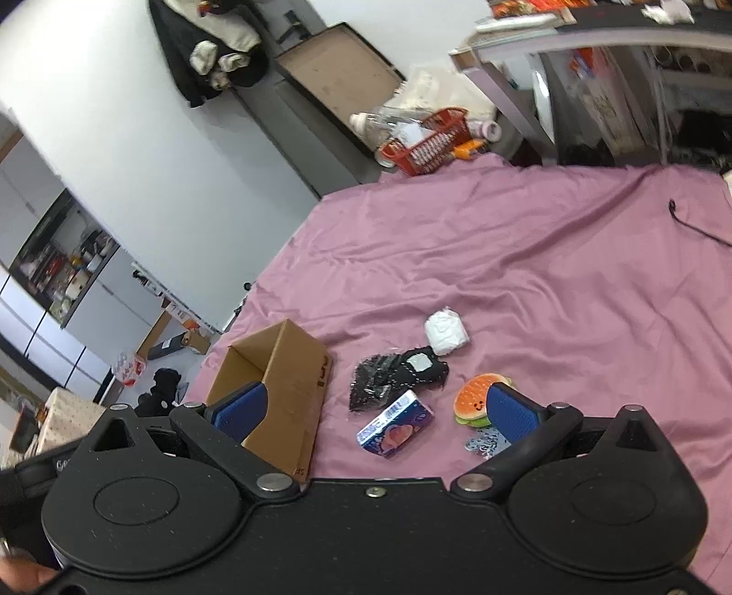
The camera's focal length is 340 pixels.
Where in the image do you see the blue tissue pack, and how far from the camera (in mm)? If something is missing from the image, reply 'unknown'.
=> column 395, row 424, 303 millimeters
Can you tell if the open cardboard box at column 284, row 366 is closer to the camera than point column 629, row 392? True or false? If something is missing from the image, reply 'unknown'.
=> False.
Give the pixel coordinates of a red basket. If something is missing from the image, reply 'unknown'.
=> column 430, row 146
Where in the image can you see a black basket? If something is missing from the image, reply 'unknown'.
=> unknown
